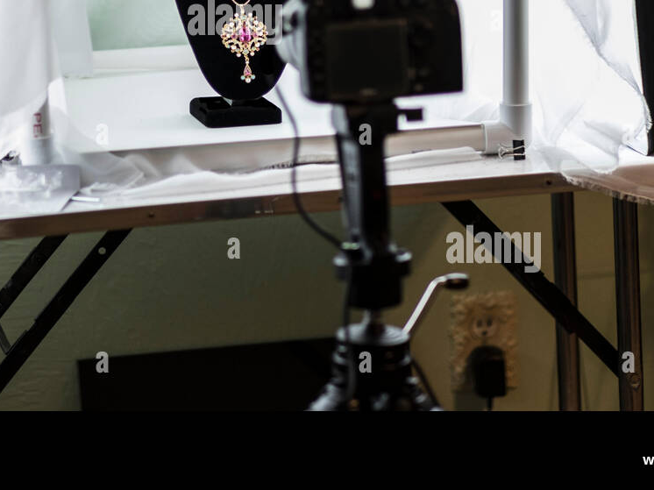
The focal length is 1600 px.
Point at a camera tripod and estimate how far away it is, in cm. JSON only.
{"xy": [374, 277], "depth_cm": 120.9}
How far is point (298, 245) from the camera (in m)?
2.077
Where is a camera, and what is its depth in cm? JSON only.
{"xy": [372, 38], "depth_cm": 120.7}
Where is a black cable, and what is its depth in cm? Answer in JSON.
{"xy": [329, 238], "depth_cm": 126.7}
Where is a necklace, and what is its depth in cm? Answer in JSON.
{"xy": [241, 23], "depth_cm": 174.6}
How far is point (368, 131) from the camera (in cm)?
121.7
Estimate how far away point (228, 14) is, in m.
1.753
